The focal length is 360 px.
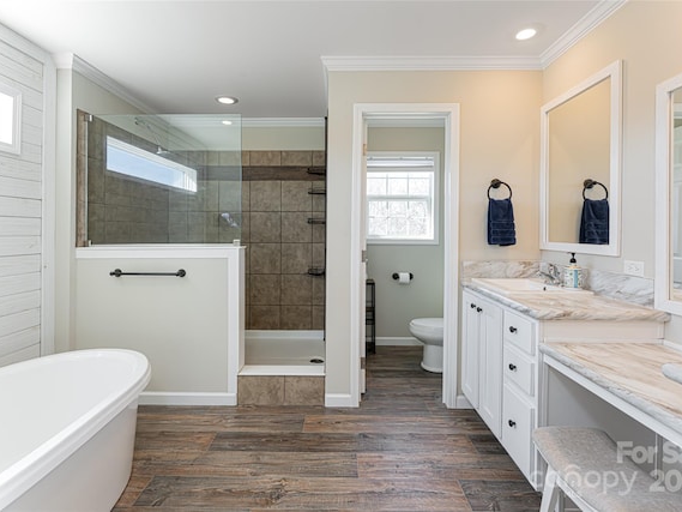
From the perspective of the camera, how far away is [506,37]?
87.5 inches

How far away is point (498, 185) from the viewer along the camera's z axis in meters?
2.54

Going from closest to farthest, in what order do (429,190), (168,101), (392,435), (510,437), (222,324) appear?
(510,437), (392,435), (222,324), (168,101), (429,190)

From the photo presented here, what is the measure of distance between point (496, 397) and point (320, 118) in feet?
10.2

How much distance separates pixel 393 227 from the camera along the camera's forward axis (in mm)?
4047

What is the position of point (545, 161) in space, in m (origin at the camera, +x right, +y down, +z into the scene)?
(1.42, -0.66, 2.44)

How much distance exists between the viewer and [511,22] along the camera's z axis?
2056 mm

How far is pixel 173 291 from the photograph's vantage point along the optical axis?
9.01ft

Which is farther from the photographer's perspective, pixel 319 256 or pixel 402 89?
pixel 319 256

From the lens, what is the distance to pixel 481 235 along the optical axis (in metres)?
2.59

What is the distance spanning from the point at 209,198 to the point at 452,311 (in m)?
2.05

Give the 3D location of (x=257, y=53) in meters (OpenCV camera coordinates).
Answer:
(-0.56, -1.36, 2.46)

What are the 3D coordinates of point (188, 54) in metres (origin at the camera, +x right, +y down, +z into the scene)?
(-1.03, -1.36, 2.50)

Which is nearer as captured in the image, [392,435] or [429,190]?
[392,435]

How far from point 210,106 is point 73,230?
1.62m

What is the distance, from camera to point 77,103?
2716 mm

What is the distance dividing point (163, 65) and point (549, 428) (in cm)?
320

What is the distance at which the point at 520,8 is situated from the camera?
1936mm

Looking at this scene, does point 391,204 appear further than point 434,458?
Yes

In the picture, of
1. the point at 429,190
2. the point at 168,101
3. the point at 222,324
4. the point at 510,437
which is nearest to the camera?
the point at 510,437

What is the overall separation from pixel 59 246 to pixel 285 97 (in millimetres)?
2111

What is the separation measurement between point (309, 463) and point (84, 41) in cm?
293

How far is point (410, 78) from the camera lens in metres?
2.56
